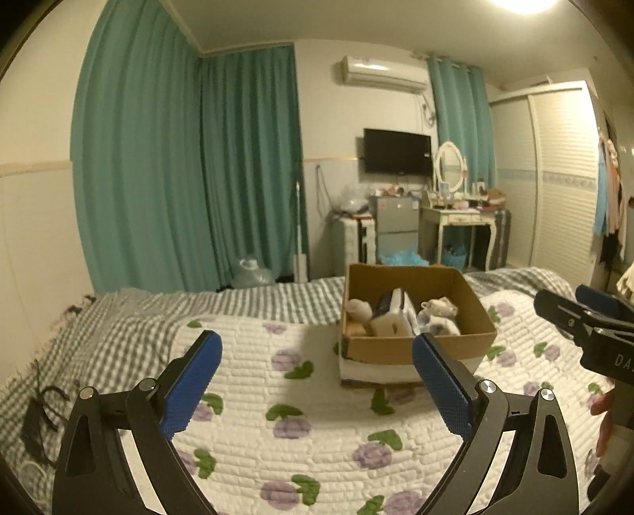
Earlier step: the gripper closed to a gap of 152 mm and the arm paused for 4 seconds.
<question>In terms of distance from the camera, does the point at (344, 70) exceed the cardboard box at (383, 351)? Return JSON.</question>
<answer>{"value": true}</answer>
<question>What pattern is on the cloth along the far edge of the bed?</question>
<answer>Small gingham checks</answer>
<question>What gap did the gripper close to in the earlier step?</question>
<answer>The gripper closed to a gap of 152 mm.</answer>
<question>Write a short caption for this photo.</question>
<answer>An open box of items sits on a bed in a lit bedroom.</answer>
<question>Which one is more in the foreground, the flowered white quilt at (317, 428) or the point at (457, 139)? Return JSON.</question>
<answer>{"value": "flowered white quilt at (317, 428)"}</answer>
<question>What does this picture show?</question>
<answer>A bedroom seen past black and blue gripper fingers, with an open cardboard box on a bed and teal curtains, a TV and a white wardrobe behind it.</answer>
